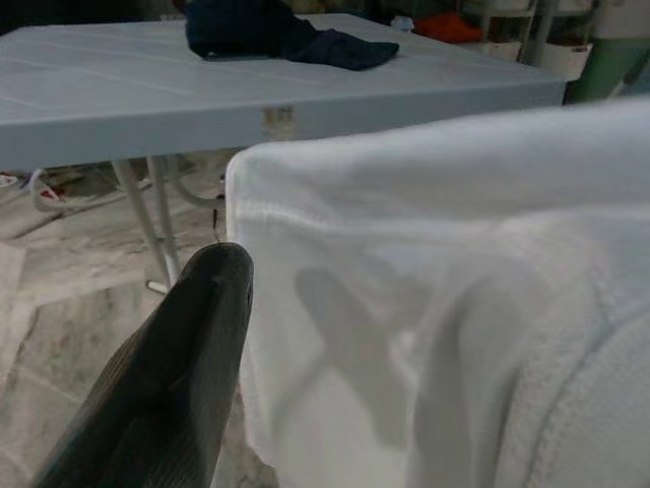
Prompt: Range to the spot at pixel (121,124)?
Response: 34.6 cm

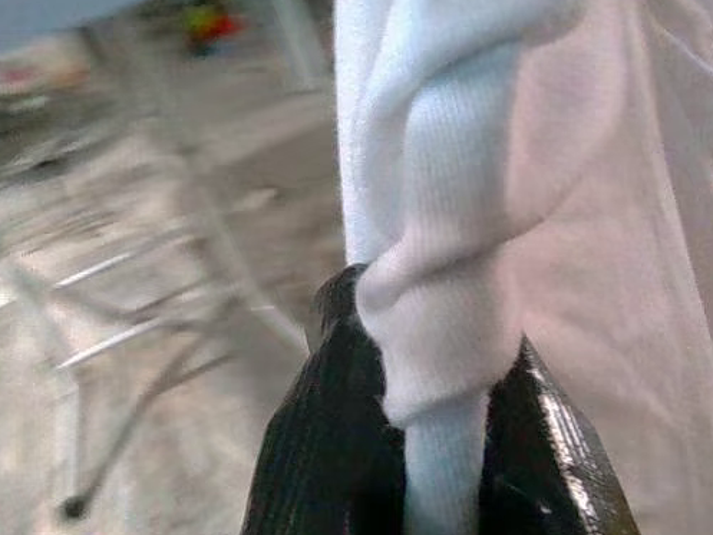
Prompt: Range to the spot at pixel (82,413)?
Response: 102.5 cm

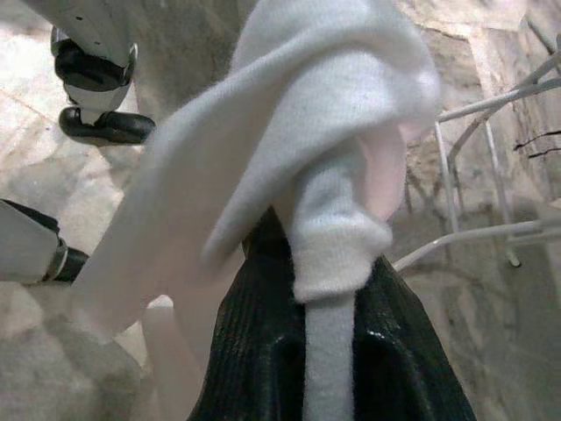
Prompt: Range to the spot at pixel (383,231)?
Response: 6.5 cm

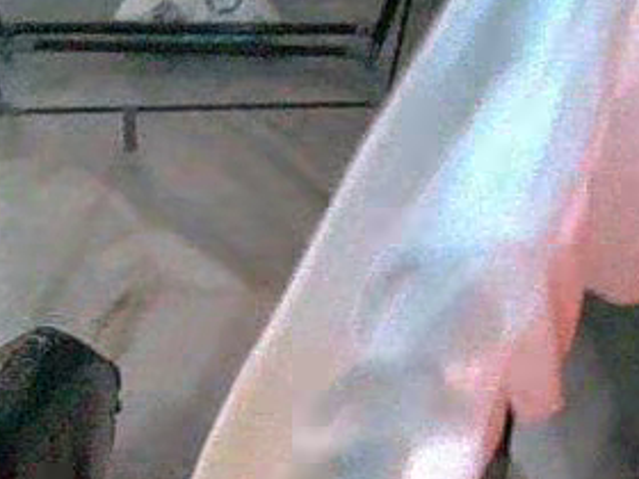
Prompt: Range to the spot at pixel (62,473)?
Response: 8.2 cm

